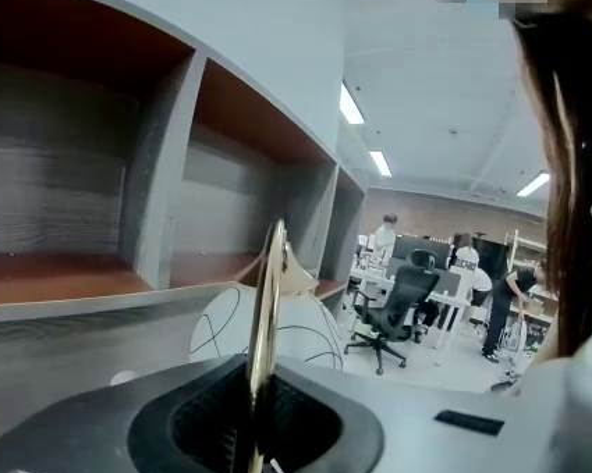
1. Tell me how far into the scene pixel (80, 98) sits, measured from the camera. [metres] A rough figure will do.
I'd say 0.13 m.
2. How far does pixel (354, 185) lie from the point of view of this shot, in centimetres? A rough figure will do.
About 53 cm.
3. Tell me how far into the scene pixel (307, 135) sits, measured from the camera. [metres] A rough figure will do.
The depth is 0.29 m.
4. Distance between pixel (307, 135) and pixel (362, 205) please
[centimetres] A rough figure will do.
approx 36 cm
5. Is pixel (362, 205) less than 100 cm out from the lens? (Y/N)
Y
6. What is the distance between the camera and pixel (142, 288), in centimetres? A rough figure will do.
I'd say 13 cm.
